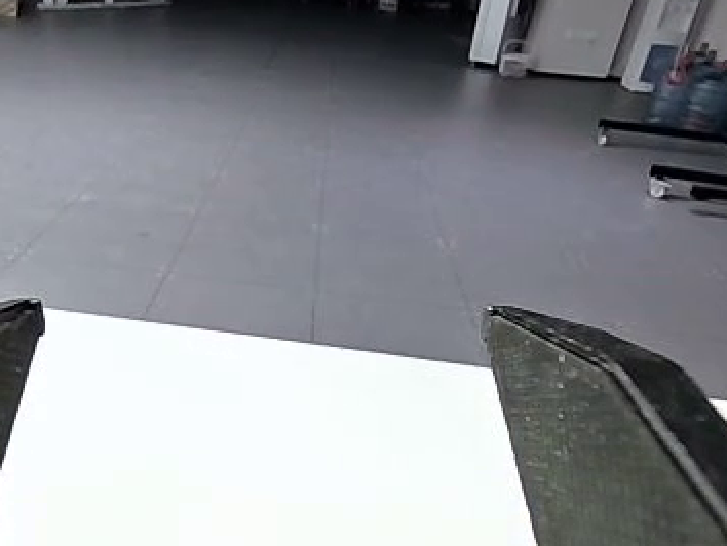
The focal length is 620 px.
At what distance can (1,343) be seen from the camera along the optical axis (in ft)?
0.26

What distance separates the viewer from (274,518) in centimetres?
34.6

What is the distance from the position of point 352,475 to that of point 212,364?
0.14 metres

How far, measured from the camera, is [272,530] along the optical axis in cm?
33.9

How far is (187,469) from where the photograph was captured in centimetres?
36.4

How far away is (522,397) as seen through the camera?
0.09 m

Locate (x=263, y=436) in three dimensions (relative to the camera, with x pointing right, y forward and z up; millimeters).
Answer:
(-65, 398, -106)

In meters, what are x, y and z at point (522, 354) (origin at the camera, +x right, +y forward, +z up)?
(0.022, 0.090, -0.011)

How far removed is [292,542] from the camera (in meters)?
0.34

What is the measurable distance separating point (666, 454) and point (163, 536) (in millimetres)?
318

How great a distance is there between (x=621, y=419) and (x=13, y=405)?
0.251 ft

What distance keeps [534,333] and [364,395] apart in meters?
0.37

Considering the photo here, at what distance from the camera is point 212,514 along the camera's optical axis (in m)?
0.34

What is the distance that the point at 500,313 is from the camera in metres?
0.10

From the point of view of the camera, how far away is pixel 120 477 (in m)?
0.35

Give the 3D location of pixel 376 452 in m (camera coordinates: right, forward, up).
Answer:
(0.007, 0.402, -0.115)
